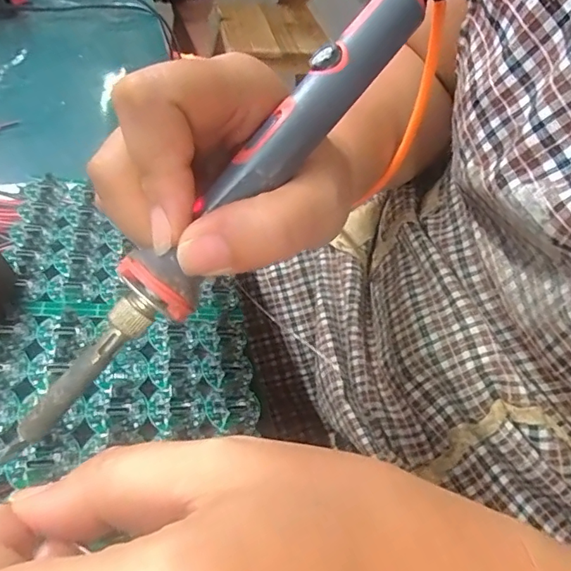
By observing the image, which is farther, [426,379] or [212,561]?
[426,379]

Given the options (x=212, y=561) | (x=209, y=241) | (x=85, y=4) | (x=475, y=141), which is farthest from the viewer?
(x=85, y=4)

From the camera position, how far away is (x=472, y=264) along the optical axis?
0.282 meters

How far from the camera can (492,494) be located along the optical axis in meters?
0.276

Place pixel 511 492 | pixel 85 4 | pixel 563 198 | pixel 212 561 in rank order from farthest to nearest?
1. pixel 85 4
2. pixel 511 492
3. pixel 563 198
4. pixel 212 561

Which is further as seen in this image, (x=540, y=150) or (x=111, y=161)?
(x=540, y=150)

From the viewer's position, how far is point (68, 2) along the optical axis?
56.0 centimetres

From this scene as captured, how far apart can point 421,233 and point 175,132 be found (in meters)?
0.221

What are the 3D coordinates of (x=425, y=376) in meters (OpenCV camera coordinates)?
(0.082, 0.053, 0.295)

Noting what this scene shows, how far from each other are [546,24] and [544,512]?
0.793 feet

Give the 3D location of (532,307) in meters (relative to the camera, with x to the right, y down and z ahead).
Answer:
(0.105, 0.009, 0.212)

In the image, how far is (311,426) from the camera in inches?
16.64

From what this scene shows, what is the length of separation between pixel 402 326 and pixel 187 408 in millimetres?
162

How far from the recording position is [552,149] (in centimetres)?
18.2

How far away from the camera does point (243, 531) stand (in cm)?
9.6

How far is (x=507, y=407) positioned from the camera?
266 mm

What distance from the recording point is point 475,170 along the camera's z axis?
218mm

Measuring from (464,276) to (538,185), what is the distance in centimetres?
10.7

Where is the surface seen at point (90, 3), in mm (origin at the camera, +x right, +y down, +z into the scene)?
(-236, -340, 563)

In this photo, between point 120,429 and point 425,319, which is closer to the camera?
point 120,429

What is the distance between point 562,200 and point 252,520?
0.148 meters

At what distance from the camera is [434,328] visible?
0.292 metres

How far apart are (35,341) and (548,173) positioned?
21.0 cm
